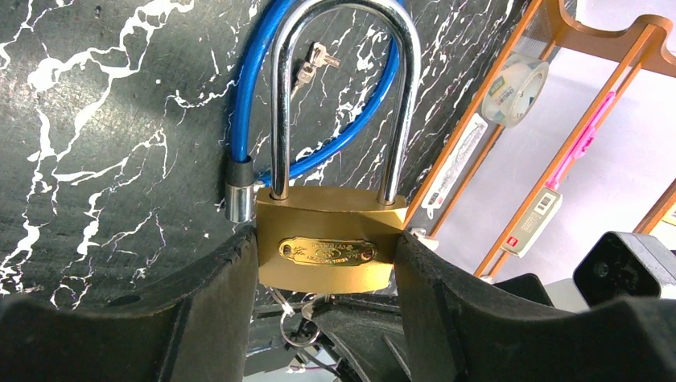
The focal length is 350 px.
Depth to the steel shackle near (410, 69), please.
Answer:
About 11.0 centimetres.
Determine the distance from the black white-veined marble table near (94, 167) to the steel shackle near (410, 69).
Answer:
About 21.8 centimetres.
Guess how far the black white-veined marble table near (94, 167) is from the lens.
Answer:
About 22.5 centimetres.
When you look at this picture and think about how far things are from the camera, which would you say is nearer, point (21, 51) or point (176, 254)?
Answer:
Point (21, 51).
